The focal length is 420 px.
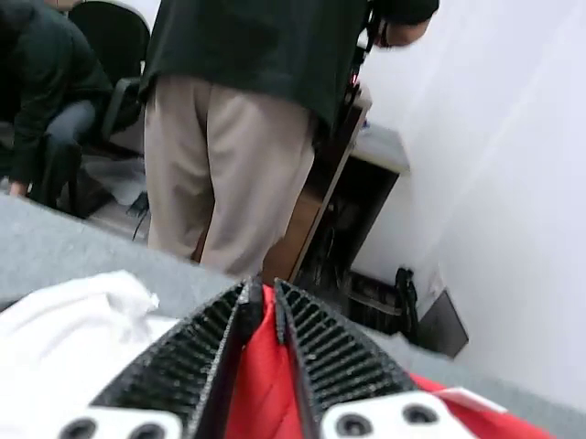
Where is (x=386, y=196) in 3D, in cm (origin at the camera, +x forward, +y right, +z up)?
(131.3, 33.0, 5.7)

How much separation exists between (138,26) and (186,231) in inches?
42.36

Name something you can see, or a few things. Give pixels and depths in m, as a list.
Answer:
- red shirt (261,375): 0.126 m

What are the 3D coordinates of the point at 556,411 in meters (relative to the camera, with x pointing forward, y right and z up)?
(0.603, 0.399, -0.287)

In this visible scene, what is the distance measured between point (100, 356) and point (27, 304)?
0.338ft

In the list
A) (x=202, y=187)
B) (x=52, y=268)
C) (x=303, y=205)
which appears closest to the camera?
(x=52, y=268)

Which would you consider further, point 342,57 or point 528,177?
point 528,177

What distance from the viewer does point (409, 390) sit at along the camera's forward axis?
8.1 cm

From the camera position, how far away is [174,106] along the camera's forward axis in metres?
0.74

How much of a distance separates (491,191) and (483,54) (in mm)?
359

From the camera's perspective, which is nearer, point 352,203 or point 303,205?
point 303,205

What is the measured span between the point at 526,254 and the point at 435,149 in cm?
42.7

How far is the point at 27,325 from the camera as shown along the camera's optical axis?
445 millimetres

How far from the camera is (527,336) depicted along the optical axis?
89.4 cm

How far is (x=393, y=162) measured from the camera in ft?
3.77

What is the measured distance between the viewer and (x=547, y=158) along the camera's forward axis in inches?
36.30

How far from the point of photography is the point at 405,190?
1.31m

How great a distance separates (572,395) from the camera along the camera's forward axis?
757mm
